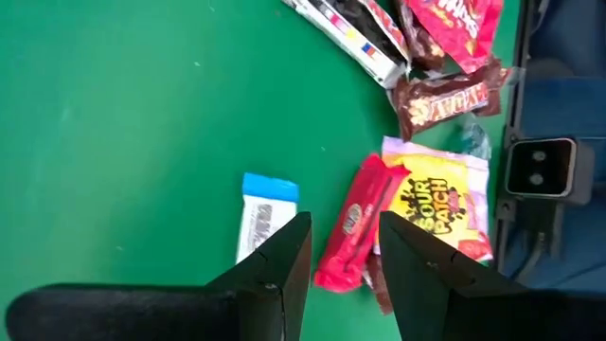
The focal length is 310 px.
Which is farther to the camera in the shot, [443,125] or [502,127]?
[502,127]

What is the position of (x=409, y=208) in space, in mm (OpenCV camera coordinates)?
(66, 22, 193)

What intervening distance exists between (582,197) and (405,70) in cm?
15.2

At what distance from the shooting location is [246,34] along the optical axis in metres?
0.18

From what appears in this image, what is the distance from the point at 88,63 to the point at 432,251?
0.17 metres

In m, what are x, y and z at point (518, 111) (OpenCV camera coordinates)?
(0.188, -0.055, 0.268)

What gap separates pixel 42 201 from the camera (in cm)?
14.0

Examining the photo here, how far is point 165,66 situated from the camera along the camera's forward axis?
0.16 metres

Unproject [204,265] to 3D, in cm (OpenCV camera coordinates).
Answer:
(-5.4, 5.0, 16.5)

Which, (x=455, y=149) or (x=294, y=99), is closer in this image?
(x=294, y=99)

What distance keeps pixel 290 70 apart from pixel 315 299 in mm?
142

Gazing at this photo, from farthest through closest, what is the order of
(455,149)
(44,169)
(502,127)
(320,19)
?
(502,127) > (455,149) > (320,19) > (44,169)

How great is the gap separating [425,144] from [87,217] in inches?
8.28

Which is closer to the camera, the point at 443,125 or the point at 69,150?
the point at 69,150

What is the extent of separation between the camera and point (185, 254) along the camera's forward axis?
6.36 inches

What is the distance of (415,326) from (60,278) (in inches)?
6.15

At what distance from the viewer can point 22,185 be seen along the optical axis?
137 mm

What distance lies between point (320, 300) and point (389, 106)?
138mm

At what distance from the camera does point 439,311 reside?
0.06 metres

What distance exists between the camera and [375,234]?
17.7 cm

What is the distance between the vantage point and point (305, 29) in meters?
0.19

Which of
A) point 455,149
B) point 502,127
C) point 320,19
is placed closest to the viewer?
point 320,19

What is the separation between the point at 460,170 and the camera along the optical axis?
0.691 feet
